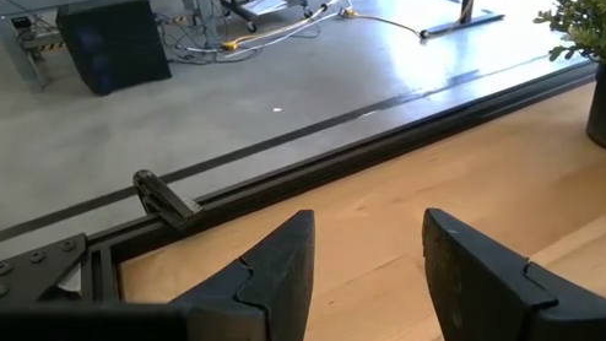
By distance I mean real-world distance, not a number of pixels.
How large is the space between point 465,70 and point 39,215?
90.11 inches

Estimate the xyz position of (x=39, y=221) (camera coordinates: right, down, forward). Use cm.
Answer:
(-102.7, 19.8, 161.3)

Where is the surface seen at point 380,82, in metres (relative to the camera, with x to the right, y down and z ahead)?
(0.458, -0.514, 2.288)

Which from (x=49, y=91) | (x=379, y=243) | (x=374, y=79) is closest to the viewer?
(x=379, y=243)

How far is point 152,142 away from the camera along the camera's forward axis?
6.530 feet

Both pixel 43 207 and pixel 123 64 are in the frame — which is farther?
pixel 123 64

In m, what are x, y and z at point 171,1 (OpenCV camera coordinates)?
(-1.040, -1.337, 3.165)

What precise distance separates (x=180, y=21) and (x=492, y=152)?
10.431ft

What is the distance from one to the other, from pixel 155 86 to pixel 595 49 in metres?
2.512

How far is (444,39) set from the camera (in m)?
2.706

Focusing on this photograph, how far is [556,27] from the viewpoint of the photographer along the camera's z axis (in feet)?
1.073

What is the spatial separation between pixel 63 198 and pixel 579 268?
6.169ft

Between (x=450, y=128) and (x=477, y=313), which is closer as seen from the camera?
(x=477, y=313)

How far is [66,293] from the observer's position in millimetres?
272

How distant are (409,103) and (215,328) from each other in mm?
2143

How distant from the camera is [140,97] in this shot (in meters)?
2.390

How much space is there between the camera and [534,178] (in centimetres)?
34.1

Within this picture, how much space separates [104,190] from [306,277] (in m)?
1.840

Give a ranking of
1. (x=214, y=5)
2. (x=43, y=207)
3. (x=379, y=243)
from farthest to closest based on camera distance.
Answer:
(x=214, y=5)
(x=43, y=207)
(x=379, y=243)

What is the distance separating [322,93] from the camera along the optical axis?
2.234m

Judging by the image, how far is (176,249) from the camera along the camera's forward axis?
31.1 centimetres

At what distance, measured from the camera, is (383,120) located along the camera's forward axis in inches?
77.40

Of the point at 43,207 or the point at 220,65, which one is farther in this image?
the point at 220,65
